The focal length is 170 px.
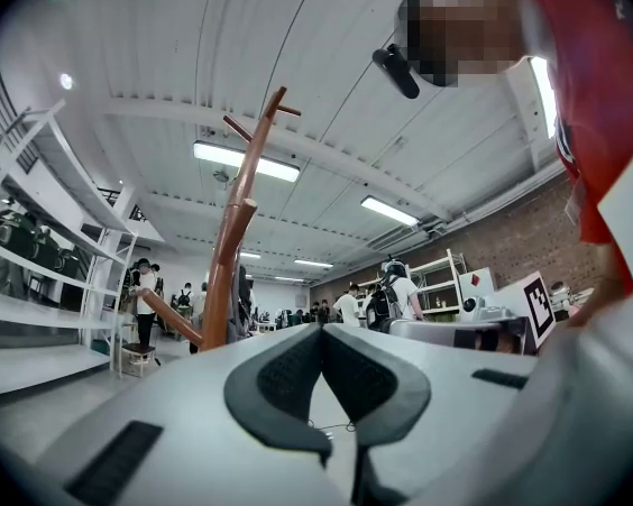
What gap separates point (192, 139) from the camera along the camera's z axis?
1.56 meters

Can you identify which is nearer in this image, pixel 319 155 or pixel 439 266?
pixel 319 155

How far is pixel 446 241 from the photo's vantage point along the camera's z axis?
3.11 m

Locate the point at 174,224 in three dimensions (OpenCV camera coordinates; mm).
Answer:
(-3513, -652, 3453)

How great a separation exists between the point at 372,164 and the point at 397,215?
0.95 meters

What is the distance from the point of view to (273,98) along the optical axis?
0.34 metres

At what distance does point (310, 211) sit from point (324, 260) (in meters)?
2.19

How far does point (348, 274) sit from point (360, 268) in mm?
434

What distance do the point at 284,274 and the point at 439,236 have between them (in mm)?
4303

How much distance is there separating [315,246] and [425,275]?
2.83 meters

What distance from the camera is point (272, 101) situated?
1.104 ft

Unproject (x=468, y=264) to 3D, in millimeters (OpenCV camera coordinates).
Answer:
(2970, 257, 2628)

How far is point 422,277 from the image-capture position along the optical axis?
3.41 m

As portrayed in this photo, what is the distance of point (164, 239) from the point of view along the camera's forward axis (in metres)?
3.88

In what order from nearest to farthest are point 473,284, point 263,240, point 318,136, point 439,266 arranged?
point 318,136 < point 473,284 < point 439,266 < point 263,240

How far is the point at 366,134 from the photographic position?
63.32 inches

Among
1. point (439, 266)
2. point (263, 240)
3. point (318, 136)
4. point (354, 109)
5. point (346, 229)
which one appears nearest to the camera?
point (354, 109)

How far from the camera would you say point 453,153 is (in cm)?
165.6

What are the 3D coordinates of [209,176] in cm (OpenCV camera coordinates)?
(-165.0, -115.0, 220.1)

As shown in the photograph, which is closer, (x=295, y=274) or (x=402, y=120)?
(x=402, y=120)

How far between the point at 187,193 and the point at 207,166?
35.56 inches

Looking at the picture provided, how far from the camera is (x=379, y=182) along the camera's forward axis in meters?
2.10

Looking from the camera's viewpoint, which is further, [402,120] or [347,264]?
[347,264]
